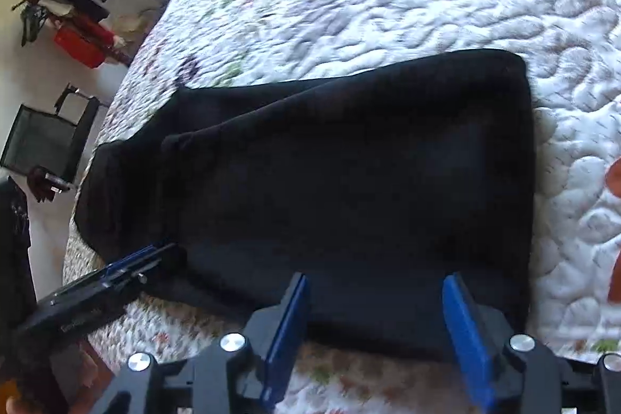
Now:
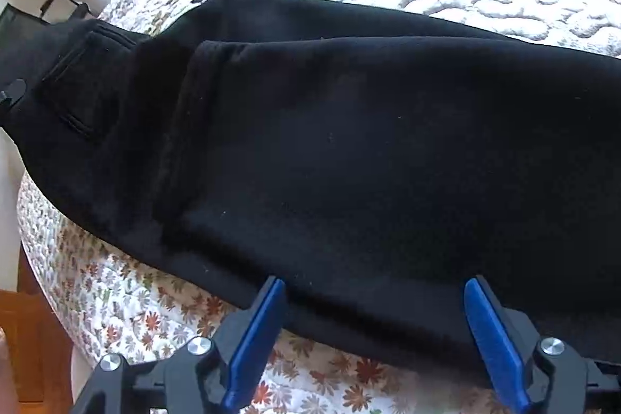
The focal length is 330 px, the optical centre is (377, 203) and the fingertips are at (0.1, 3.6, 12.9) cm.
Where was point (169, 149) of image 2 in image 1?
[159, 220]
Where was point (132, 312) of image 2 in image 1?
[150, 334]
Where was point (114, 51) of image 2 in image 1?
[110, 159]
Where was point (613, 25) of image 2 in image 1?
[446, 22]
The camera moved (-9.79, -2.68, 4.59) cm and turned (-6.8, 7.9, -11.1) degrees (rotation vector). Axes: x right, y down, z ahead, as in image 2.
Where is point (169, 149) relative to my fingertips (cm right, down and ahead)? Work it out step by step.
Same point in image 1: (159, 220)
Lens distortion: too large to triangulate
Estimated depth ≈ 17.3 cm
Right of the camera ≈ -12.9 cm
Down from the camera ≈ -3.3 cm
From the fingertips = (right, down, depth) - fingertips = (-12.9, -3.3, 17.3) - (0.1, 3.6, 12.9) = (-13.0, -6.9, 4.4) cm
Between the fingers? no
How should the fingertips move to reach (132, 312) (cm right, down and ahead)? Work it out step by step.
Same point in image 1: (150, 334)
Lens distortion: too large to triangulate
Estimated depth ≈ 18.3 cm
Right of the camera ≈ -18.1 cm
Down from the camera ≈ 8.1 cm
From the fingertips = (right, down, depth) - fingertips = (-18.1, 8.1, 18.3) - (0.1, 3.6, 12.9) = (-18.2, 4.5, 5.4) cm
Between the fingers? no
